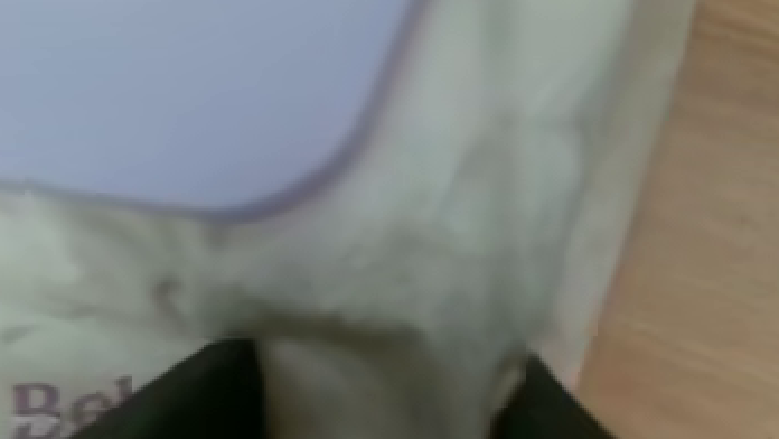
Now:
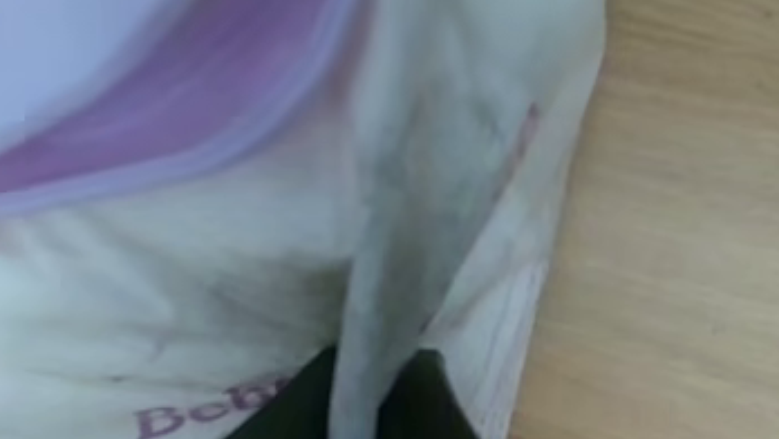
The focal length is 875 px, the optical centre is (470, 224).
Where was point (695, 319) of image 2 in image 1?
[762, 402]
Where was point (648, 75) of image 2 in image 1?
[728, 92]
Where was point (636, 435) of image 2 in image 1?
out of view
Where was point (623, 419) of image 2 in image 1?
out of view
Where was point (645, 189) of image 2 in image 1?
[715, 236]
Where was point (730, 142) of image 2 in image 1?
out of view
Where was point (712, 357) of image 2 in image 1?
out of view
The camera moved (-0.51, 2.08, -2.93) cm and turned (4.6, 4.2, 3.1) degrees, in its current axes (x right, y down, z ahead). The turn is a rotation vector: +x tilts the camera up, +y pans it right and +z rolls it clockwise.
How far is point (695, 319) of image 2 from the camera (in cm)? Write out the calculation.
Match in image 1: (762, 402)
Lens distortion: small
Without the rotation = (762, 402) rotated by (-4.6, -4.2, -3.1) degrees = (708, 457)
Shift in y = 457 - 319 = 138 px
Pixels from centre = 457 - 224 = 233 px
Depth = (focal length * move down - pixels from centre * move ahead) / shift = (875 * 2.08 - 233 * (-2.93)) / 138 = (1820 - (-682.69)) / 138 = 2502.69 / 138 = 18.1 cm
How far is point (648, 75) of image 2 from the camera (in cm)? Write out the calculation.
Match in image 1: (728, 92)
Lens distortion: small
Without the rotation = (728, 92) rotated by (-4.6, -4.2, -3.1) degrees = (652, 153)
Shift in y = 153 - 75 = 78 px
Pixels from centre = 153 - 224 = -71 px
Depth = (focal length * move down - pixels from centre * move ahead) / shift = (875 * 2.08 - (-71) * (-2.93)) / 78 = (1820 - 208.03) / 78 = 1611.97 / 78 = 20.7 cm
